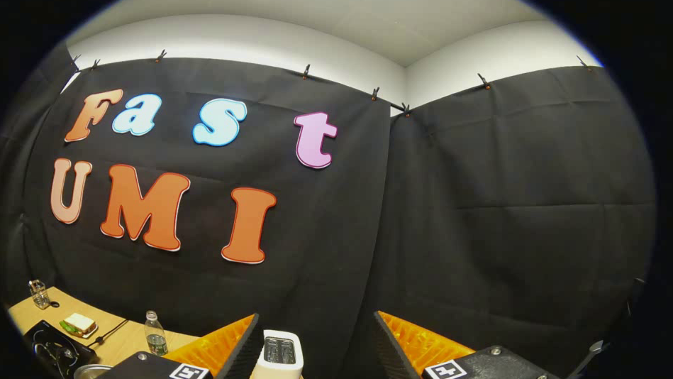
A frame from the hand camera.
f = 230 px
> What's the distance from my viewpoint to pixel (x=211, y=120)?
761 mm
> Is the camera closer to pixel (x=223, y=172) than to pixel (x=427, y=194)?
yes
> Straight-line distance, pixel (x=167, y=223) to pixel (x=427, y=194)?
964 mm
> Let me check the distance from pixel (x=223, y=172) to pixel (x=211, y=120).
249 mm
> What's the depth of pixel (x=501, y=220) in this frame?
592 mm
